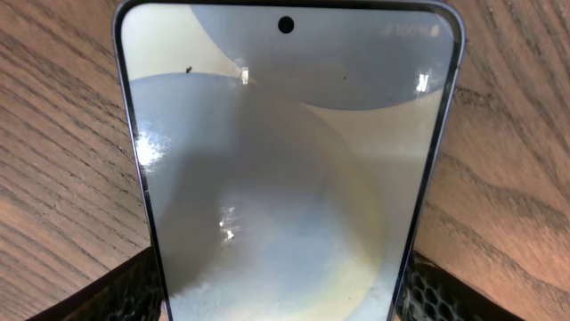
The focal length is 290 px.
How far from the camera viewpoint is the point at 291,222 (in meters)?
0.08

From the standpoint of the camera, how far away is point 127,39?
0.202 feet

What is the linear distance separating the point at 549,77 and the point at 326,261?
0.07 meters

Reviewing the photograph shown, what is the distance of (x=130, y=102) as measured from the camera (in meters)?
0.07

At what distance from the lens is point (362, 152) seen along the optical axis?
7.0cm

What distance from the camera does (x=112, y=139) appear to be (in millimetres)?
79

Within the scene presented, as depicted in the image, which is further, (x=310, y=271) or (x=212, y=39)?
(x=310, y=271)

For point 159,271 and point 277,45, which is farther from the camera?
point 159,271

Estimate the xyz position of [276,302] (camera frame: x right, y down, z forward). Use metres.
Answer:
(-0.003, 0.044, 0.089)

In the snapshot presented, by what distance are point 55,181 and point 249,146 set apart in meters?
0.06

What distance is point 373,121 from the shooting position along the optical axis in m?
0.07

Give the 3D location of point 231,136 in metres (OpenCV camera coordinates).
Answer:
(-0.013, -0.006, 0.068)

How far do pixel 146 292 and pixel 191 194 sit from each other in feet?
0.10

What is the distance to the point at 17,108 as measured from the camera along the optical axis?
76mm

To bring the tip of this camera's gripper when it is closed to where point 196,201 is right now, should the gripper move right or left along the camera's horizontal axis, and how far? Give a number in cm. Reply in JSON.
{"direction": "left", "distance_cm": 2.2}

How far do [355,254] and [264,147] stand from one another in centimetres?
4.0

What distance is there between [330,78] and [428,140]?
0.091 ft

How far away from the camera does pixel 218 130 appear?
0.07m

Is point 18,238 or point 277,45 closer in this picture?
point 277,45

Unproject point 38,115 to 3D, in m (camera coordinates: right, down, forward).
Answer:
(-0.066, -0.012, 0.077)

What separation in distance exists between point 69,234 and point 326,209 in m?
0.08

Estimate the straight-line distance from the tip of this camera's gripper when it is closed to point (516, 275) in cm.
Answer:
8.0

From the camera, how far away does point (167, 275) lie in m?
0.09

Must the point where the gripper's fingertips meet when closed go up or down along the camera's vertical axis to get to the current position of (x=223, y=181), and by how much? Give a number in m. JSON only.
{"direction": "up", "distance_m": 0.029}

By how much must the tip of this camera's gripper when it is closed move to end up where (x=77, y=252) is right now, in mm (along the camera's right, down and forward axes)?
(-69, -3, 0)
